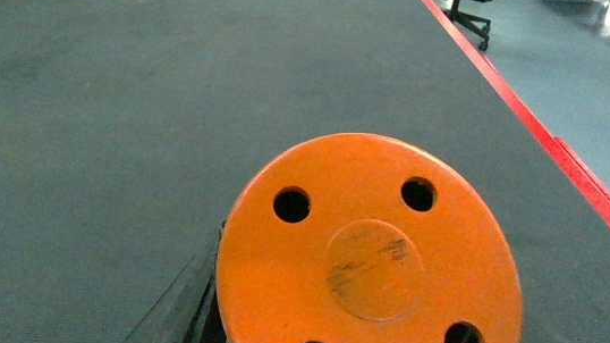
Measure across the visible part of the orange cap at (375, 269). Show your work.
Actual size ≈ 4.6 cm
Opposite edges: (217, 269), (515, 269)
Size in pixels = 515 - 217 = 298 px
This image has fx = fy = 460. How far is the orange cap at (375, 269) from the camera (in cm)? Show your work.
Depth = focal length × actual size / size in pixels = 460 × 4.6 / 298 = 7.1 cm
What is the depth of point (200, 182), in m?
0.487
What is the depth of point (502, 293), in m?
0.068
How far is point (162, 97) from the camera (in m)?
0.646
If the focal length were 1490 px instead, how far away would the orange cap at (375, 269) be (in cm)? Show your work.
Depth = focal length × actual size / size in pixels = 1490 × 4.6 / 298 = 23.0 cm
